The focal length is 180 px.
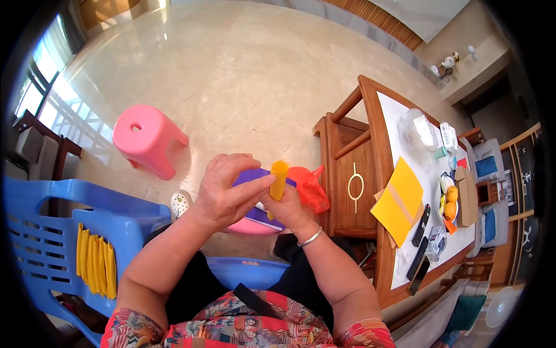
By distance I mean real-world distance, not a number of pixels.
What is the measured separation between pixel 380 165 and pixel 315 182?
38.8 cm

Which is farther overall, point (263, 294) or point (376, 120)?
point (376, 120)

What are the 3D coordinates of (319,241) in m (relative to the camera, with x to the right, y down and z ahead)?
(0.093, 0.137, 0.359)

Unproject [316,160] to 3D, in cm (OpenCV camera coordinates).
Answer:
(23.4, -9.9, 101.8)

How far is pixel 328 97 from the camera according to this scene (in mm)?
1186

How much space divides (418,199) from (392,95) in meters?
0.46

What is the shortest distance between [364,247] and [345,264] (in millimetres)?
534

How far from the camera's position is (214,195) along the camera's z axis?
0.810 ft

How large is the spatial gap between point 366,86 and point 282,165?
555 mm

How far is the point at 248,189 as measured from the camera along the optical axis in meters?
0.26

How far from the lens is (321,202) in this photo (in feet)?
2.42

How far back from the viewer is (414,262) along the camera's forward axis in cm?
42.8

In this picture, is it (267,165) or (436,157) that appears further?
(267,165)

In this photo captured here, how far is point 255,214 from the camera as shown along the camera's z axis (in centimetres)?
58.2

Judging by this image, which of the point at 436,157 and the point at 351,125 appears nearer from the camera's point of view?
the point at 436,157

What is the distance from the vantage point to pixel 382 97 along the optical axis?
573 millimetres

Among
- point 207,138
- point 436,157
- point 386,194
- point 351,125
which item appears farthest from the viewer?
point 207,138

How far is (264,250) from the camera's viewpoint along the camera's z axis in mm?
845

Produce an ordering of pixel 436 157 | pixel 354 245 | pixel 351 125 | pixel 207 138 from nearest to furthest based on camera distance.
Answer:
pixel 436 157 < pixel 354 245 < pixel 351 125 < pixel 207 138

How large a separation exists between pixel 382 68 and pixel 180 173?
6.894 ft

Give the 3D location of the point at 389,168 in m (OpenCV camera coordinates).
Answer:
(0.364, -0.028, 0.487)

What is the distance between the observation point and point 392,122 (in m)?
0.56

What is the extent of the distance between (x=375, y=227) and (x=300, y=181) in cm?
39.9
